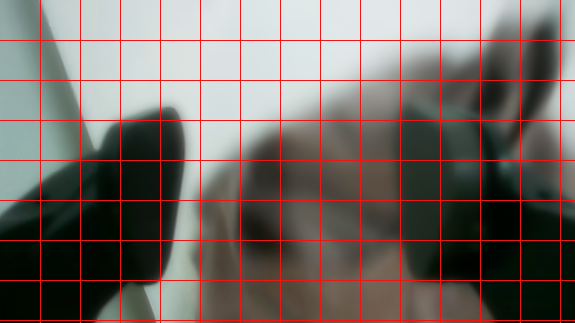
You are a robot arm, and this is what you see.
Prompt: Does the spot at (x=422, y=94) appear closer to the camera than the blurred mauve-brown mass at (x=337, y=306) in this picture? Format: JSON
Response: {"result": true}

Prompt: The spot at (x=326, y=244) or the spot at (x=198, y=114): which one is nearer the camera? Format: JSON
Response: {"result": "spot at (x=326, y=244)"}

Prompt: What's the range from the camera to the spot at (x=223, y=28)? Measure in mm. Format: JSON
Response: {"result_mm": 268}

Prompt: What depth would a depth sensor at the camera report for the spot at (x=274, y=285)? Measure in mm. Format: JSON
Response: {"result_mm": 254}

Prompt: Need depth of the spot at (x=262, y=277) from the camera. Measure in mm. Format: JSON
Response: {"result_mm": 257}

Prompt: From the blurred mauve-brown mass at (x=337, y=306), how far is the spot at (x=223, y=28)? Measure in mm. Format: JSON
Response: {"result_mm": 187}

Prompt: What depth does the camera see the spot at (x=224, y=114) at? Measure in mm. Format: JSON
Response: {"result_mm": 272}

